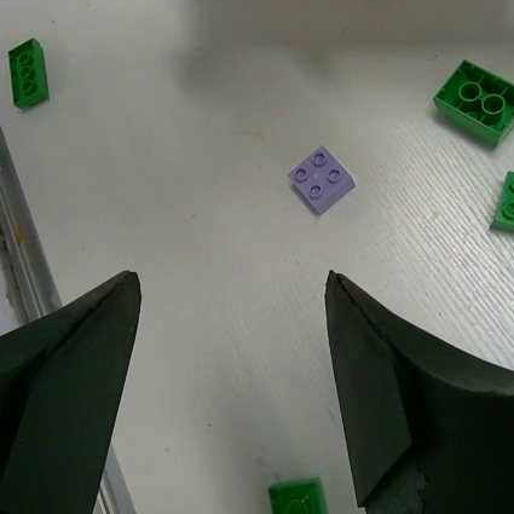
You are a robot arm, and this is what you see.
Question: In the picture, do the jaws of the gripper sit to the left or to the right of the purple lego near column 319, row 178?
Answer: left

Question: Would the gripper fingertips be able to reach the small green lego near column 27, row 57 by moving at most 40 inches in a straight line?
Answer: yes

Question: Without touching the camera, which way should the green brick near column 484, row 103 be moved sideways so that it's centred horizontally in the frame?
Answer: left

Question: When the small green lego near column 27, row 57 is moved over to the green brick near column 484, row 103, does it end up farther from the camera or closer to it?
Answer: closer

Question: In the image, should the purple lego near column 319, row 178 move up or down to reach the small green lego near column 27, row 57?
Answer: up

